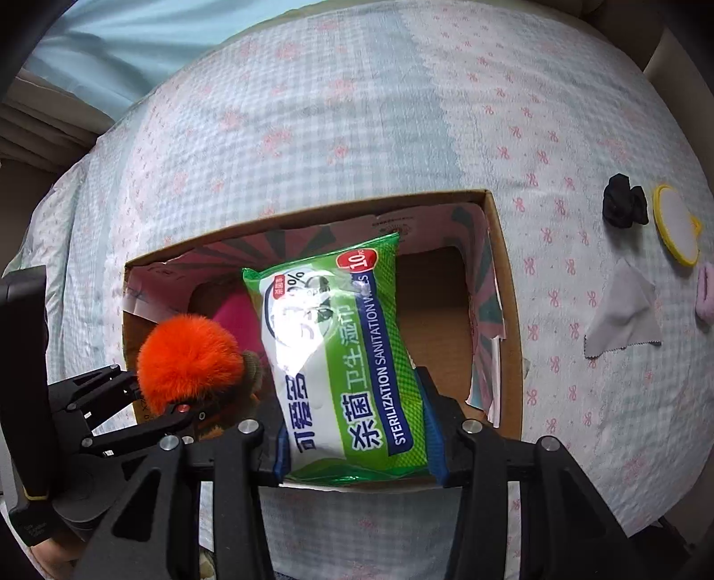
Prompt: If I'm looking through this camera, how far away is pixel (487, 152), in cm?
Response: 22.6 centimetres.

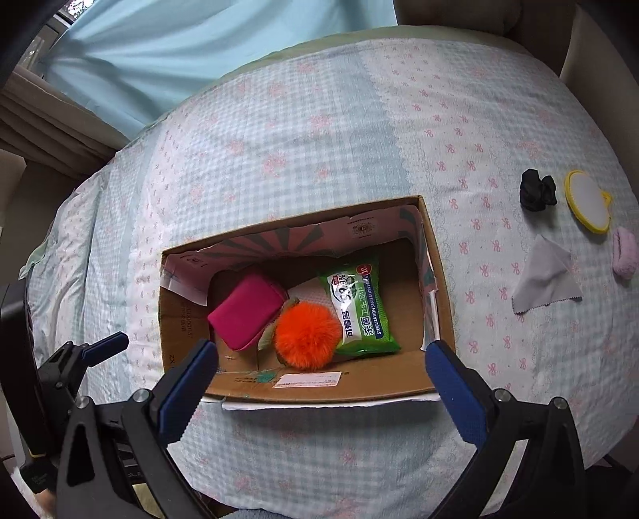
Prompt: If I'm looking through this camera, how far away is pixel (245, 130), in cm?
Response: 41.1 centimetres.

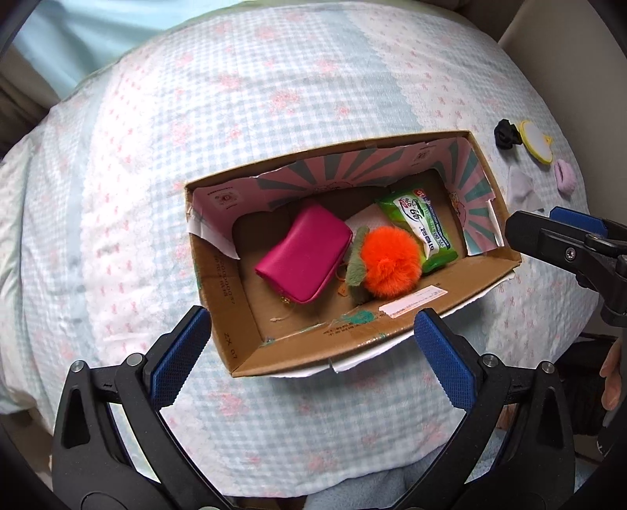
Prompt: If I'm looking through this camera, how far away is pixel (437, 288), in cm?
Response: 22.8 centimetres.

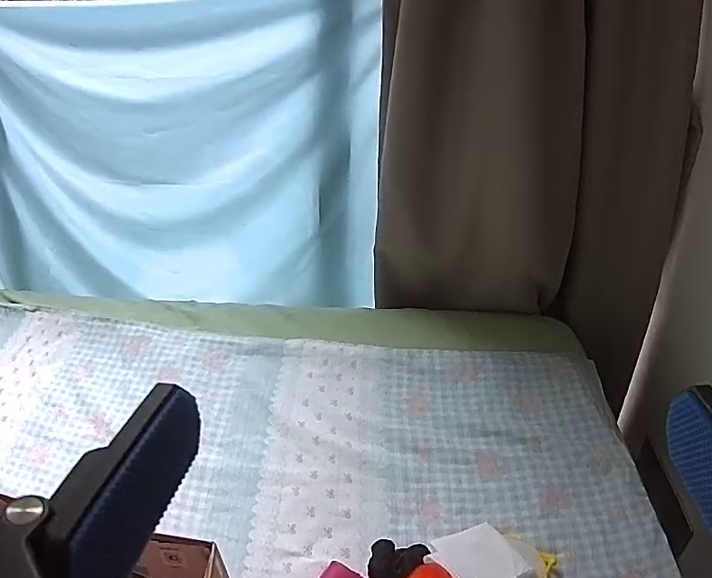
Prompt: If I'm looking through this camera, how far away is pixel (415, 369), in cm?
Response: 94.5 centimetres.

